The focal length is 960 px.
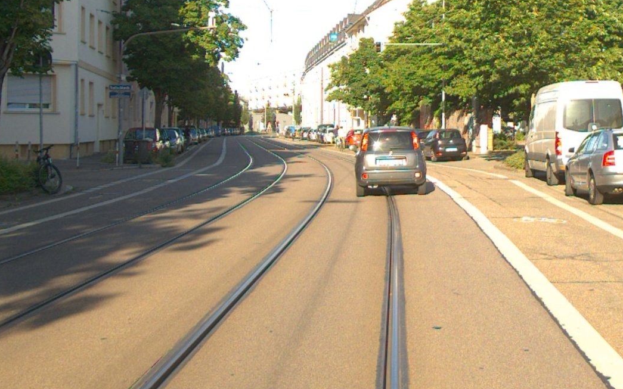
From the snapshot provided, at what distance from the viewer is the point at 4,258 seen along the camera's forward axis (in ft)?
39.9

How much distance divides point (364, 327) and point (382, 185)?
1413cm

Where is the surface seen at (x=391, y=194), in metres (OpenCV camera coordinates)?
(1.86, 0.00, 22.49)

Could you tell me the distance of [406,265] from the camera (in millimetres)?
10785

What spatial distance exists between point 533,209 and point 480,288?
827cm

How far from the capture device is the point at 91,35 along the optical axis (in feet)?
159

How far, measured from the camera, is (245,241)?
43.6 ft

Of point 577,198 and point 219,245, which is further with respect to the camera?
point 577,198

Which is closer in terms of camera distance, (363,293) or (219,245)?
(363,293)

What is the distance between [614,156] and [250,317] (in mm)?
12004

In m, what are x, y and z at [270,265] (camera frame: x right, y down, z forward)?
(-0.46, 0.76, 11.13)

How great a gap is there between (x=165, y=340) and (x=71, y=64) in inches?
1399

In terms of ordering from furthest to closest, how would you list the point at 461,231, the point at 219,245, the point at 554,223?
the point at 554,223 > the point at 461,231 > the point at 219,245

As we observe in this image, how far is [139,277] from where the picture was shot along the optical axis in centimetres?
1031

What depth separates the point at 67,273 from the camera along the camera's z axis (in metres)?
10.6

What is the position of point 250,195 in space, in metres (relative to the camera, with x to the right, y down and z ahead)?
(-1.39, 0.01, 22.32)

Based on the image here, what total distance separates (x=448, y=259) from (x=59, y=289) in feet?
14.1

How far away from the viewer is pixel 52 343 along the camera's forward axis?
23.9ft

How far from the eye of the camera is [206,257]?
38.9 ft

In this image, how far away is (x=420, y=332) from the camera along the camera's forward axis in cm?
727

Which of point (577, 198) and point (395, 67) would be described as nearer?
point (577, 198)

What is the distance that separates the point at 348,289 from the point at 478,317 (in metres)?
1.85

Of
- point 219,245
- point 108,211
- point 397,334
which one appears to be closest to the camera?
point 397,334
